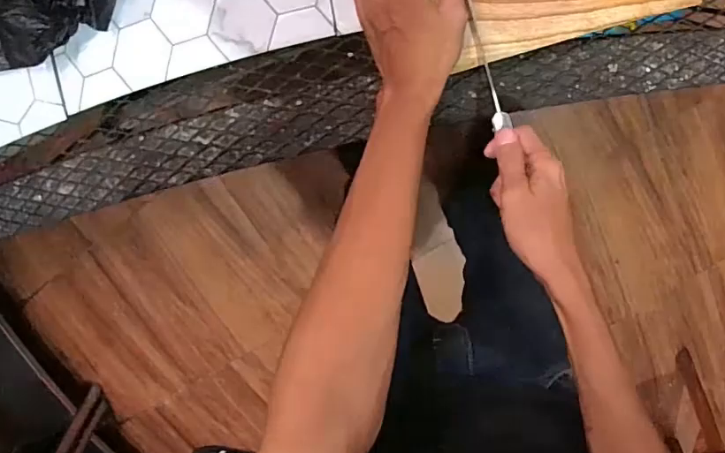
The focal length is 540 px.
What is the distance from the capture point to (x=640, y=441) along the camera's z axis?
330mm

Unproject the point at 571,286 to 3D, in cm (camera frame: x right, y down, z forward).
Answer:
(15.0, 4.3, 36.9)

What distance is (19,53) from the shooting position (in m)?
0.422

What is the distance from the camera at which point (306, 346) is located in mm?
313

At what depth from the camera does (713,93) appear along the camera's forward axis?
1.179 metres

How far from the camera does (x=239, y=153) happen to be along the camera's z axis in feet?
1.638

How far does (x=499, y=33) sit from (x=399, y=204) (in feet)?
0.595

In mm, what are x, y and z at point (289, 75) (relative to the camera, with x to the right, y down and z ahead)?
(-69, -136, 475)

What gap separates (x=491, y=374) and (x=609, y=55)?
344mm

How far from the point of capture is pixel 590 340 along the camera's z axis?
358mm

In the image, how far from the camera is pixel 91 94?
18.51 inches

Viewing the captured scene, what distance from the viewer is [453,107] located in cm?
48.3

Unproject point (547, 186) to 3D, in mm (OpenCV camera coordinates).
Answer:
(139, -31, 391)

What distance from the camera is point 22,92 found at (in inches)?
18.29

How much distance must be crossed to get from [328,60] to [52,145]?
0.982ft

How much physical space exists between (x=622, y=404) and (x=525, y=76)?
0.299m
